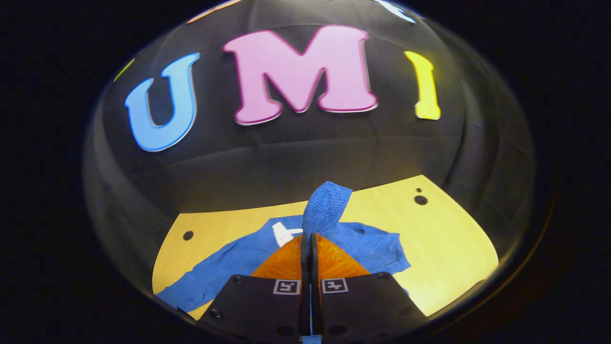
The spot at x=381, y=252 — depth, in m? 0.291 m.
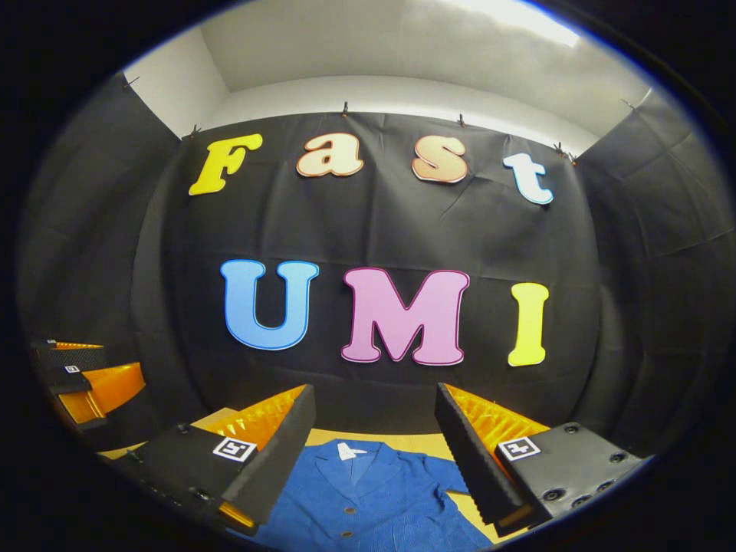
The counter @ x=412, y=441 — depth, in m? 0.606 m.
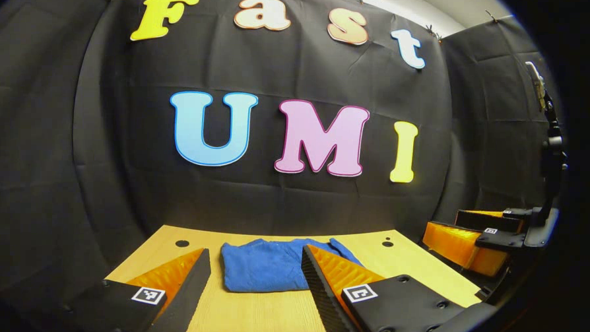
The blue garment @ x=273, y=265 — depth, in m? 0.569 m.
